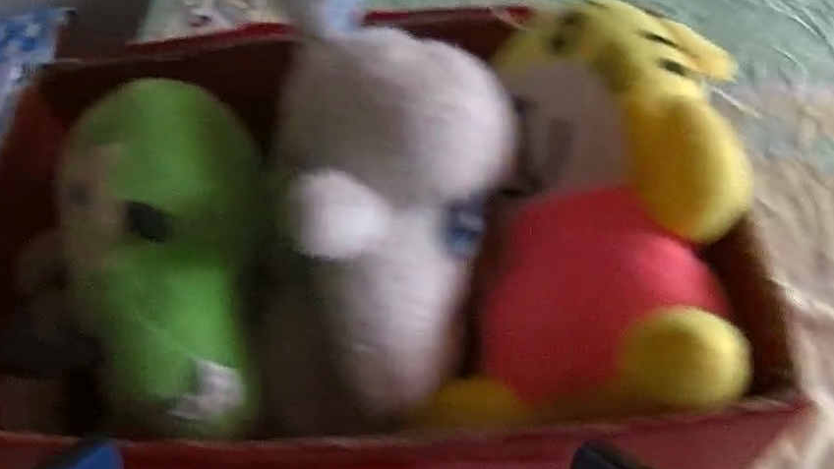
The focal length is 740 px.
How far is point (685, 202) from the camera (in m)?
0.216
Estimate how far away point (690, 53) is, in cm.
24.1
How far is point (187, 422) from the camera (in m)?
0.219
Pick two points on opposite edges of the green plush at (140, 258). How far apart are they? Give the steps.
True size ~ 6.6 cm
Edge pixels: (64, 258), (255, 258)
Apparent size = 255 - 64 = 191 px
